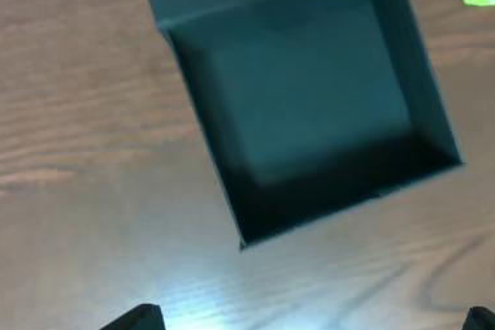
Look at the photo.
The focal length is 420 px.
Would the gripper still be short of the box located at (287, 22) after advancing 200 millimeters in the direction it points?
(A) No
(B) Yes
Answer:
B
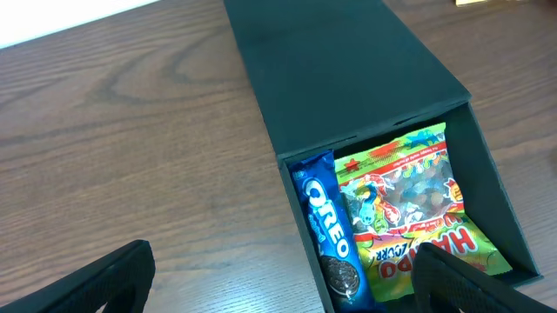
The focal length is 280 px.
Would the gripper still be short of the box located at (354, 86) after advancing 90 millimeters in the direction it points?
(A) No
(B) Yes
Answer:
B
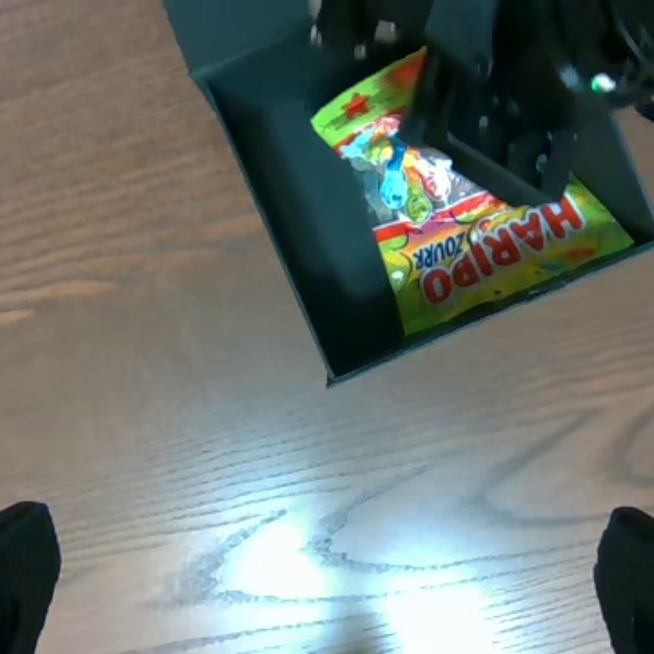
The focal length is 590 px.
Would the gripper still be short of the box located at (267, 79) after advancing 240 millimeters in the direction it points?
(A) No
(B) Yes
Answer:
B
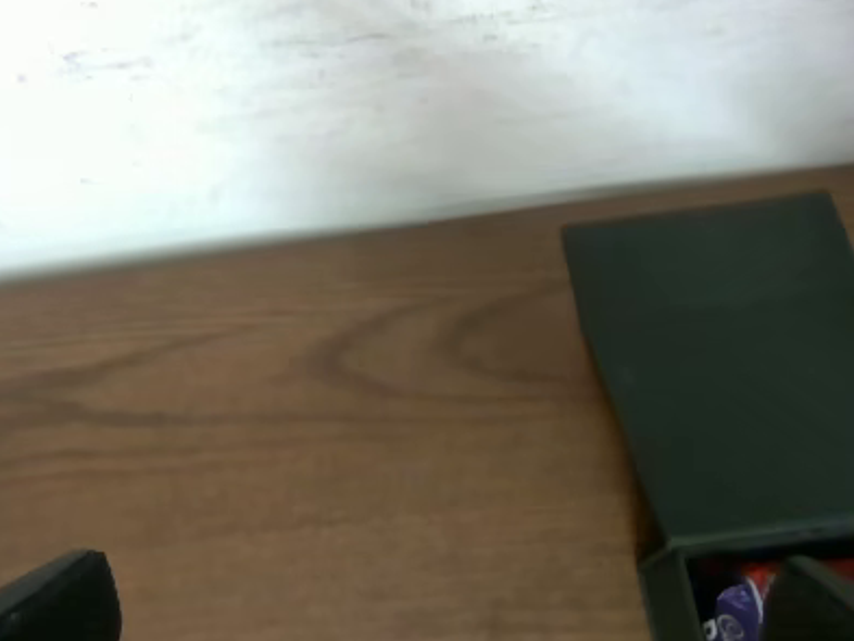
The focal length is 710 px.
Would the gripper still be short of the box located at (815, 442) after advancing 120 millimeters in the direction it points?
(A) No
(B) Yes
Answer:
B
